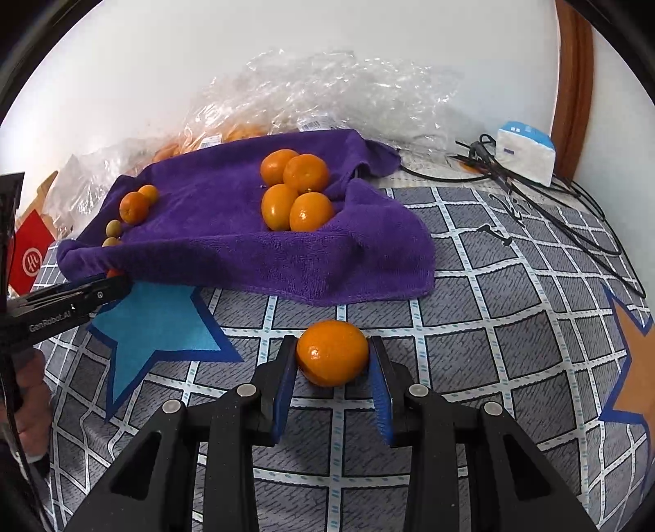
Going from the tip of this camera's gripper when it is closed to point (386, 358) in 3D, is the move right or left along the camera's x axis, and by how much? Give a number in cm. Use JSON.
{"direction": "right", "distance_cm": 2.1}

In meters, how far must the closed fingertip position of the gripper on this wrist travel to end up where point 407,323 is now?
0.042

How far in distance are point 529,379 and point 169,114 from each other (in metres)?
0.661

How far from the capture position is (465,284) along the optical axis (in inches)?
5.64

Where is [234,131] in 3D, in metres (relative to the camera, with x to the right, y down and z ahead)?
(-0.152, -0.230, 0.323)

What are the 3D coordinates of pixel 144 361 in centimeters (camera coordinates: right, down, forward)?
(-12.5, 5.5, 12.7)

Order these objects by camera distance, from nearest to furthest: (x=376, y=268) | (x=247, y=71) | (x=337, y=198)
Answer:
(x=376, y=268), (x=337, y=198), (x=247, y=71)

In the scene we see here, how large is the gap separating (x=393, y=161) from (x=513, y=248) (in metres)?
0.165

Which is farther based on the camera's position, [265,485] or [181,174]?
[181,174]

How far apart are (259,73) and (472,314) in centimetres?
44.0

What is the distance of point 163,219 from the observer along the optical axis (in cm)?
22.7

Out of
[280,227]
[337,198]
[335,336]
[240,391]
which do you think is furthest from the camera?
[337,198]

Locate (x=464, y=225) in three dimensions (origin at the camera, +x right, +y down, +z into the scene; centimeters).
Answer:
(10.3, -4.1, 17.4)

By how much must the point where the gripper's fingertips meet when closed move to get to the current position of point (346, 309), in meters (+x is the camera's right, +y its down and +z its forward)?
(0.007, -0.019, 0.014)

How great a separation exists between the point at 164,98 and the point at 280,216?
1.596 ft

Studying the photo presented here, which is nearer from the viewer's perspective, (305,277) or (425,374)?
(425,374)

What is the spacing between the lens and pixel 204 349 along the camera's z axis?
0.436 feet

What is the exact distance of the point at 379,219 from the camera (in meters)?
0.135

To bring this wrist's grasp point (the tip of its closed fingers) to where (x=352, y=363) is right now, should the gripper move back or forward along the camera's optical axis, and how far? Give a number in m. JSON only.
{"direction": "back", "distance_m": 0.028}

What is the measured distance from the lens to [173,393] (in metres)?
0.113

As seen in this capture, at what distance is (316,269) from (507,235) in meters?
0.145

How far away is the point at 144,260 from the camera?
153 mm

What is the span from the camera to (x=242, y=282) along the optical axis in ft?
0.506

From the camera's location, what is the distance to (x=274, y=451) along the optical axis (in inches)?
3.67

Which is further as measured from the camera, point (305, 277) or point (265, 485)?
point (305, 277)

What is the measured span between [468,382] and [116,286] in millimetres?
253

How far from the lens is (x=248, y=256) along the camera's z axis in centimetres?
14.1
